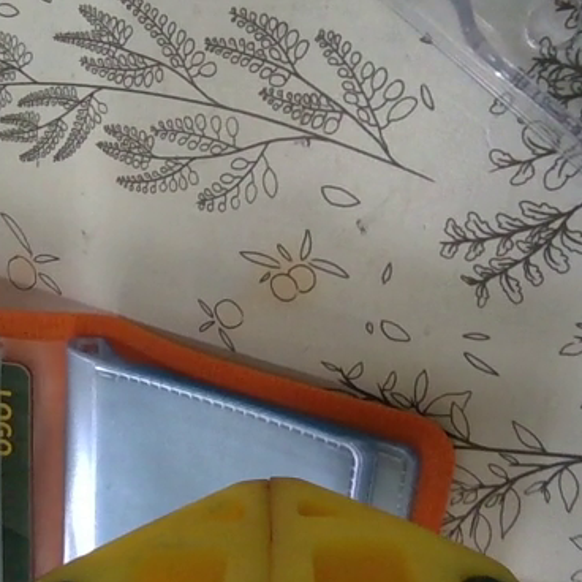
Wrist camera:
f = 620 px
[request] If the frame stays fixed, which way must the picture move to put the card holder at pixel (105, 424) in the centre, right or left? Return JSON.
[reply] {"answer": "right"}
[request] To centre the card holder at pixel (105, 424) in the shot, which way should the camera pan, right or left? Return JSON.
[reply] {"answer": "left"}
